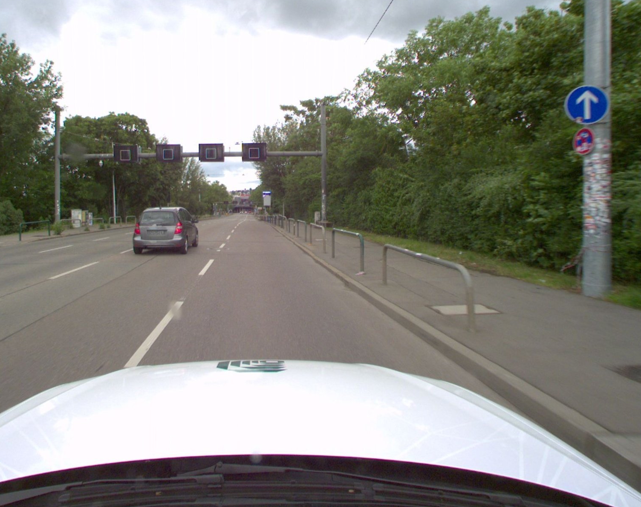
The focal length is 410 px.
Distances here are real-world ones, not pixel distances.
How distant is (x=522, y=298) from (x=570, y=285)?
1.77m

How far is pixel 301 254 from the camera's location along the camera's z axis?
46.1 feet

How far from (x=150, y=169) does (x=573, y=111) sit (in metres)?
42.1

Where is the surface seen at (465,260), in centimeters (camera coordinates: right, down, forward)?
(343, 11, 1118)

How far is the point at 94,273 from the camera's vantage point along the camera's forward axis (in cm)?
918

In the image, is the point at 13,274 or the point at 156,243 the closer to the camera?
the point at 13,274

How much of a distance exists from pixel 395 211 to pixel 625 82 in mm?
10575

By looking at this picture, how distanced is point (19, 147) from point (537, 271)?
31156mm

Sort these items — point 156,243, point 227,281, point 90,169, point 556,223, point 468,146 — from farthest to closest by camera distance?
point 90,169 → point 468,146 → point 156,243 → point 556,223 → point 227,281

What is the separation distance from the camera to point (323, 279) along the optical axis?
370 inches

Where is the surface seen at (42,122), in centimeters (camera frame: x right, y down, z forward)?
(-2112, -971, 2732)

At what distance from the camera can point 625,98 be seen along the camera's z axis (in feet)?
27.6

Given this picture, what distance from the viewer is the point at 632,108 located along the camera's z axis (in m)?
8.27

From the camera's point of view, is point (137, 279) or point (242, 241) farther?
point (242, 241)

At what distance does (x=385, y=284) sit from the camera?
8.07 m

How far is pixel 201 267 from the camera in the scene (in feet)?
34.3

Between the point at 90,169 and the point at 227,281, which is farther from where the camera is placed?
the point at 90,169

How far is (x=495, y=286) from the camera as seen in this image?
788 centimetres

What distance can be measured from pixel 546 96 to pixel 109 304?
10.3m

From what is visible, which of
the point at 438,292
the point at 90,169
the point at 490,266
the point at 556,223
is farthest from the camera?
the point at 90,169

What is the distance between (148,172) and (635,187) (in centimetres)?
4219

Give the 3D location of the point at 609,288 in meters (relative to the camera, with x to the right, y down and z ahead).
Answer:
(4.75, 0.50, 8.19)

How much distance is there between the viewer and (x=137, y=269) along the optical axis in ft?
32.6
